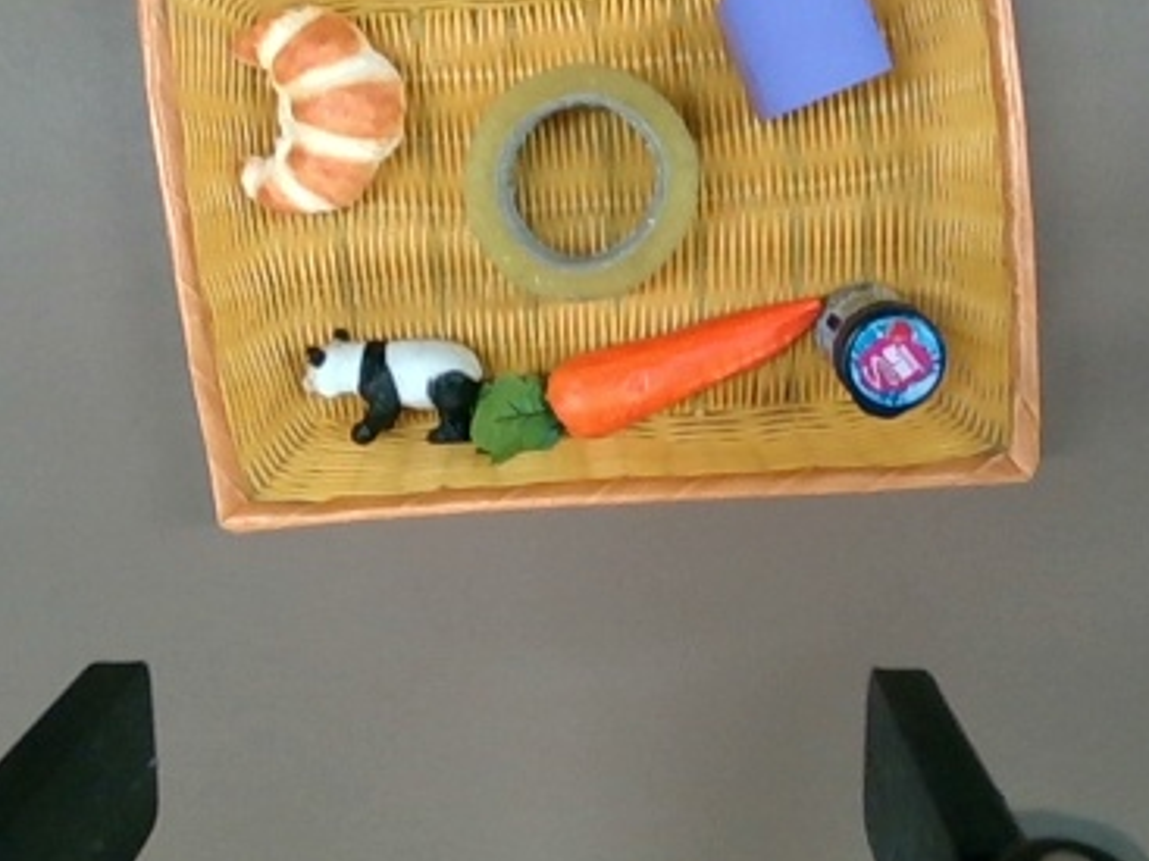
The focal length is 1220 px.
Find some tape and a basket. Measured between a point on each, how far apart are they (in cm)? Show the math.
Tape: pixel (546, 270), depth ≈ 58.2 cm
Basket: pixel (893, 183), depth ≈ 61.3 cm
Difference across the image ≈ 18.0 cm
Depth difference = 61.3 - 58.2 = 3.1 cm
Distance = sqrt(difference across the image^2 + depth difference^2) = sqrt(18.0^2 + 3.1^2) = 18.3 cm
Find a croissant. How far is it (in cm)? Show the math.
Position in the image: (336, 82)
Edge pixels: (316, 6), (326, 210)
Apparent size = sqrt((326 - 316)^2 + (210 - 6)^2) = 204 px
Physical size ≈ 9.8 cm
Depth = focal length * physical size / apparent size = 1220 * 9.8 / 204 = 58.6 cm
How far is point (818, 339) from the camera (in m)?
0.609
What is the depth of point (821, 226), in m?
0.618
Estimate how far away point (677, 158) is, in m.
0.572
